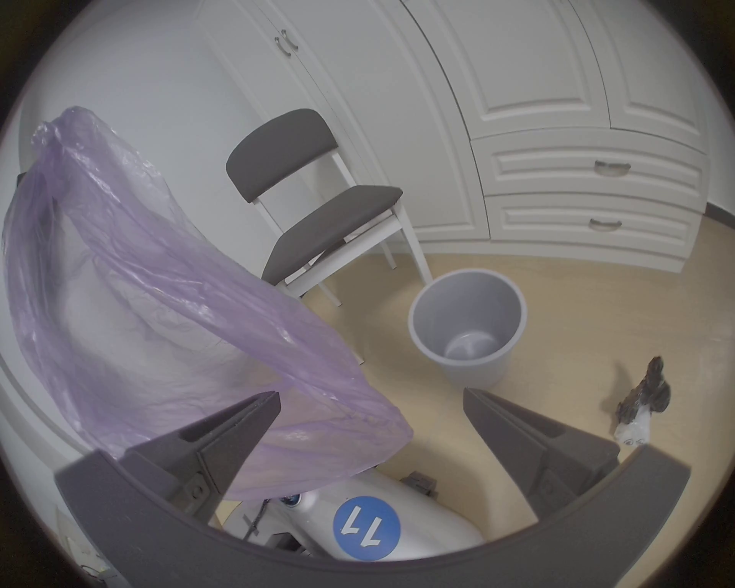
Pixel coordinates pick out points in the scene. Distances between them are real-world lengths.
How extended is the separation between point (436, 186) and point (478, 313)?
17.76 inches

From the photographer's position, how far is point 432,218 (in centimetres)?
73.7

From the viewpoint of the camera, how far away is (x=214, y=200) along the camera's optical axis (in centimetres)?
79.7

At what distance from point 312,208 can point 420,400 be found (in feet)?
4.011

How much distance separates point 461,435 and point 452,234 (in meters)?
0.692

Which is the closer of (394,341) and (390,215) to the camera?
(390,215)

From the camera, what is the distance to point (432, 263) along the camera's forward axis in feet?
2.813

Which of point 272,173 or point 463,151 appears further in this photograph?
point 272,173

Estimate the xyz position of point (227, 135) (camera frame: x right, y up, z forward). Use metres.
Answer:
(-0.758, 0.859, 0.743)

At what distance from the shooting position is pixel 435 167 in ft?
1.861

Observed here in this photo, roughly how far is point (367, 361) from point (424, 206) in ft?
2.024

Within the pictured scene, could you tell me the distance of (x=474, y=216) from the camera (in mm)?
628

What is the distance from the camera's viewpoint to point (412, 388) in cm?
53.4

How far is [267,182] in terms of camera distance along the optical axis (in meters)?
0.591

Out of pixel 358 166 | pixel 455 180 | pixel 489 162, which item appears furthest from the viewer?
pixel 358 166

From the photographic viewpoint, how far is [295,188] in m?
1.093

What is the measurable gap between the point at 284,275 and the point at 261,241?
2.565ft

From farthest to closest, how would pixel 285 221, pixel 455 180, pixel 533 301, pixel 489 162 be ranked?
pixel 285 221
pixel 455 180
pixel 533 301
pixel 489 162

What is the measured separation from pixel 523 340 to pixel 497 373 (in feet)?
0.640

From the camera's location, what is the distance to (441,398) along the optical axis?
47.6 centimetres

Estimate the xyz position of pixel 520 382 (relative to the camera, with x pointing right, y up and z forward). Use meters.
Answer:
(0.382, -0.218, 0.394)

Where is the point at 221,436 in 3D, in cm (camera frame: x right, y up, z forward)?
(-4.6, -4.4, 4.5)

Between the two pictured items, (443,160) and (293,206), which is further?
(293,206)
